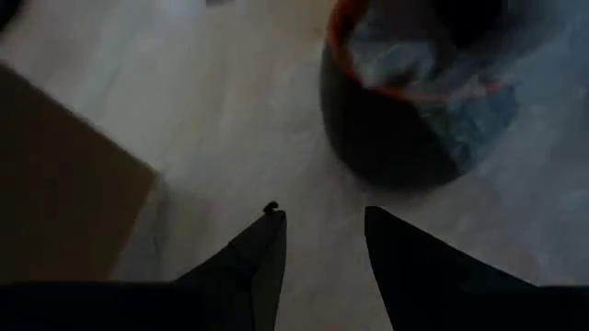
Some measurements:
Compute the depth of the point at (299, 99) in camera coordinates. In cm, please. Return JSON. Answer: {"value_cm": 25.5}
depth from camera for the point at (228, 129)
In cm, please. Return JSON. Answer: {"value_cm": 25.6}
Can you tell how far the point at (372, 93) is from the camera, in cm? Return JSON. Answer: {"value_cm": 13.3}
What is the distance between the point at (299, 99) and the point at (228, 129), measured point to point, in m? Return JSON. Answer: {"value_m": 0.066}
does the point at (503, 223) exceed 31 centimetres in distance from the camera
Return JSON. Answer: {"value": false}
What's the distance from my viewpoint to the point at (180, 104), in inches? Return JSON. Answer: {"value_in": 11.0}
